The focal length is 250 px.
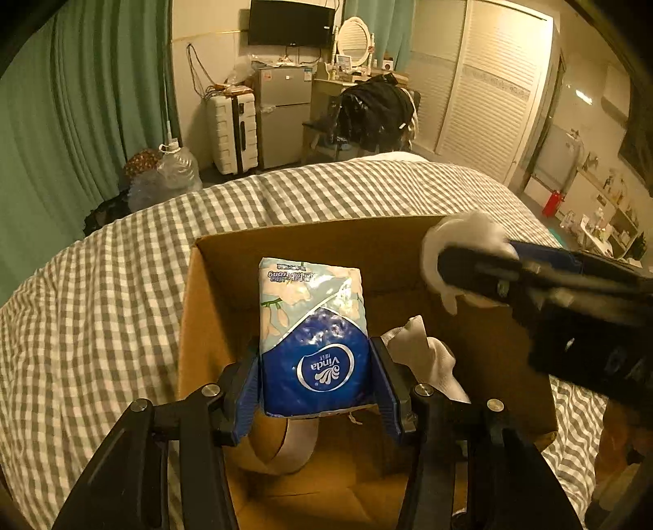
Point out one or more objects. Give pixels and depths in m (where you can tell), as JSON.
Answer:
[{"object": "cardboard box", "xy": [212, 294], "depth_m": 0.168}, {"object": "blue tissue pack", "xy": [314, 326], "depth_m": 0.102}, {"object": "white sock", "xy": [424, 359], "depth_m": 0.163}, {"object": "bed", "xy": [102, 294]}]

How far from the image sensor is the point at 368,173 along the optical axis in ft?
1.32

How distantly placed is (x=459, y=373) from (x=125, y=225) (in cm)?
43.7

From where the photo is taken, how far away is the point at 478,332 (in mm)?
183

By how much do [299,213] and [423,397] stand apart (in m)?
0.28

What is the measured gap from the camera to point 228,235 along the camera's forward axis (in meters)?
0.15

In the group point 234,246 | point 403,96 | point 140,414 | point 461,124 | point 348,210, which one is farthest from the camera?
point 461,124

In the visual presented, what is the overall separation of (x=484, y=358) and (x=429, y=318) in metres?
0.08

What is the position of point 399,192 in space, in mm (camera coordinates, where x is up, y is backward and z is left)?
(136, -384, -126)

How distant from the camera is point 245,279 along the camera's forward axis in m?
0.19

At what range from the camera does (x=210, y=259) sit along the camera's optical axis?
161 millimetres

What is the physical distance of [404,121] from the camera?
1.08m

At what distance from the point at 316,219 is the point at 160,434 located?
0.950 feet

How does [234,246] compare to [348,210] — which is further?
[348,210]

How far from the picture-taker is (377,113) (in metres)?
1.03

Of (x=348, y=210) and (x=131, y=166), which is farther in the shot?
(x=131, y=166)

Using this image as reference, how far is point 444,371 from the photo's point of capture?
0.529ft

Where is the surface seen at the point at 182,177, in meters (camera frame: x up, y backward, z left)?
(0.523, -1.110, 0.746)
